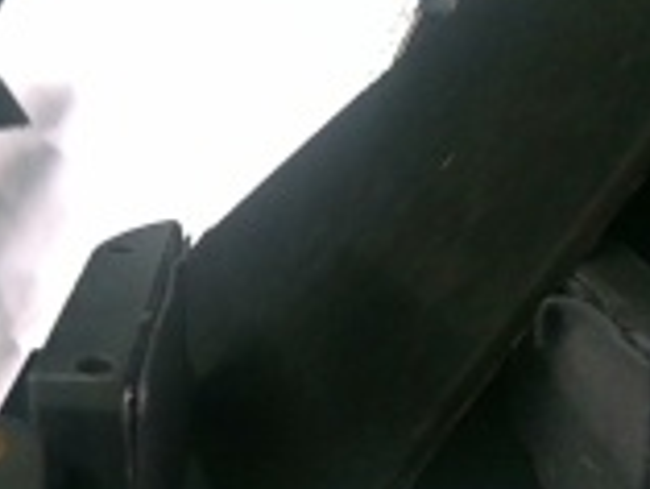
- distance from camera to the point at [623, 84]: 3.7 in.
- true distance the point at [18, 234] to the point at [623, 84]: 10.4 in.
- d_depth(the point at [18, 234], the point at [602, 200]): 9.0 in.
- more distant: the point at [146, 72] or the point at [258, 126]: The point at [146, 72].
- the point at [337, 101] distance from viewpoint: 7.6 in.
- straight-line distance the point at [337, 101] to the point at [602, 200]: 4.4 in.
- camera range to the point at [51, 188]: 12.2 in.
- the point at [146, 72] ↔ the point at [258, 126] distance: 3.2 in.
